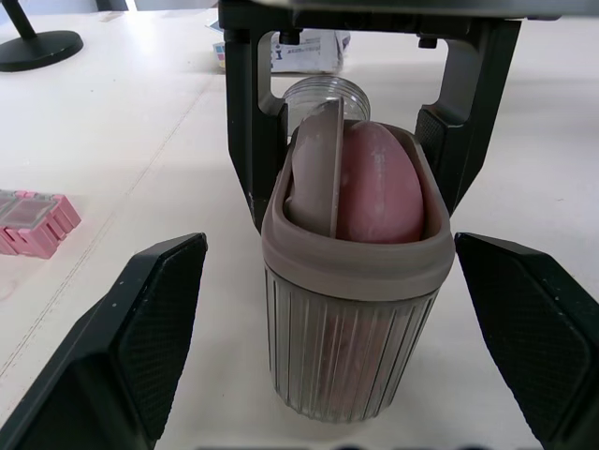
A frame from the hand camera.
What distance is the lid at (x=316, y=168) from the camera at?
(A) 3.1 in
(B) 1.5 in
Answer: (A) 3.1 in
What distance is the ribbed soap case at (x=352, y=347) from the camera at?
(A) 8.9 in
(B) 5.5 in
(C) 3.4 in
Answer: (C) 3.4 in
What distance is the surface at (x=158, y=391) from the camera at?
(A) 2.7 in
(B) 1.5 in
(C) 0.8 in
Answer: (A) 2.7 in
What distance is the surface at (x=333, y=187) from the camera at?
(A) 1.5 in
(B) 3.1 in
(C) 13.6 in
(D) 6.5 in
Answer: (B) 3.1 in
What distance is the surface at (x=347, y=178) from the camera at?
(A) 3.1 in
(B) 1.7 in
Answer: (A) 3.1 in
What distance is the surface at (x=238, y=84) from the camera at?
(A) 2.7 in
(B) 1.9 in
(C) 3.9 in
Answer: (C) 3.9 in
